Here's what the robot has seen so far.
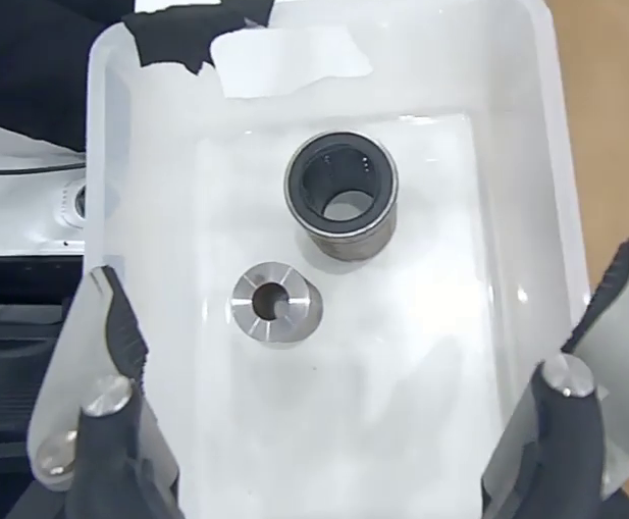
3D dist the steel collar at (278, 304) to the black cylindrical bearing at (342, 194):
80 millimetres
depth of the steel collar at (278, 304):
243 millimetres
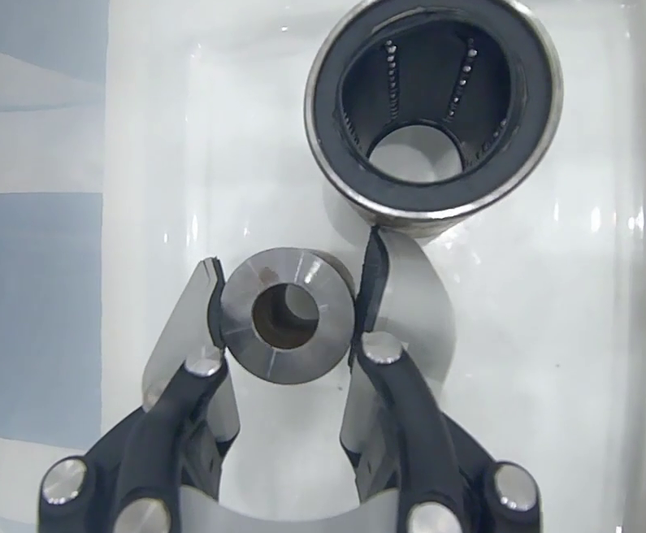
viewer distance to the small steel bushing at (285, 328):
111 millimetres
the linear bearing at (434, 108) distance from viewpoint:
122 millimetres
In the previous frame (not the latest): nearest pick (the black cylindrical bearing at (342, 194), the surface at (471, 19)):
The surface at (471, 19)
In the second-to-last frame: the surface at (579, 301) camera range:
165 millimetres
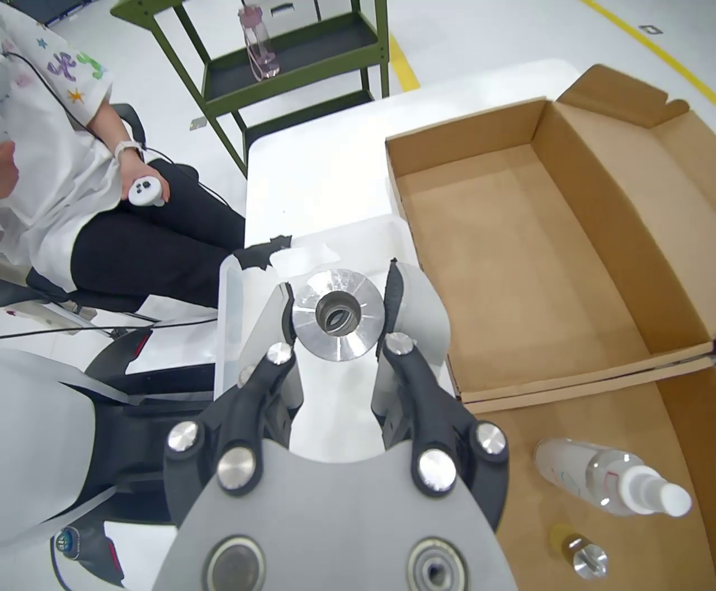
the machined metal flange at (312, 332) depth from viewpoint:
108 millimetres
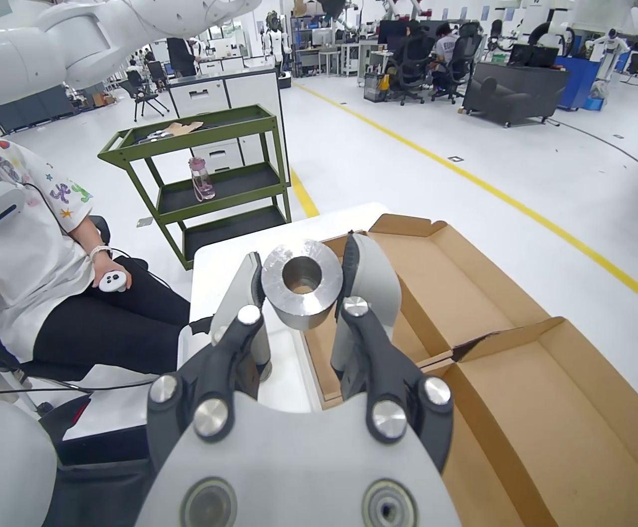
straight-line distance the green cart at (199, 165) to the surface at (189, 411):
1269 millimetres
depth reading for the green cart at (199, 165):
1131 millimetres
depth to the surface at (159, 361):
646 millimetres
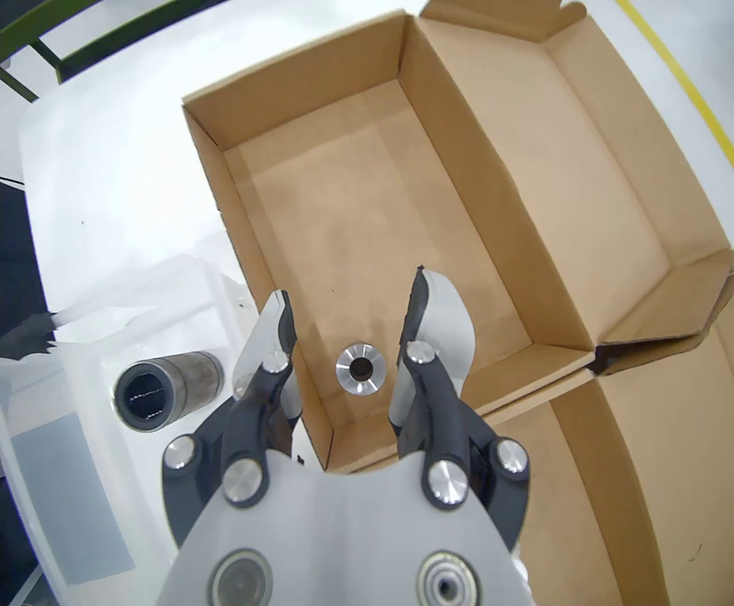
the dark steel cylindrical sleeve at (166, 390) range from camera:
188 millimetres
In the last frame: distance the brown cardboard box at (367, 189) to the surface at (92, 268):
297 millimetres
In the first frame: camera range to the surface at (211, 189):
301 millimetres
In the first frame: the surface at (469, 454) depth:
252 millimetres
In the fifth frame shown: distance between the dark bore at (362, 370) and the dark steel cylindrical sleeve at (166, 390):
139 millimetres
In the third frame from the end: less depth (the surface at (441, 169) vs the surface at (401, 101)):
The surface at (441, 169)
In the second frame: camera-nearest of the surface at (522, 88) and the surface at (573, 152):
The surface at (522, 88)
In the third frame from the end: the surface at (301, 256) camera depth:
291 millimetres
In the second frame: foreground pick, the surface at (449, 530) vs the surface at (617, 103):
The surface at (449, 530)
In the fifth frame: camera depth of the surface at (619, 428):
177 millimetres
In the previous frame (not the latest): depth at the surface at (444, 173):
2039 millimetres
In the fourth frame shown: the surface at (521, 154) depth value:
2198 millimetres
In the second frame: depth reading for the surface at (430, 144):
143 millimetres
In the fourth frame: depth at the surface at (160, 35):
399 millimetres
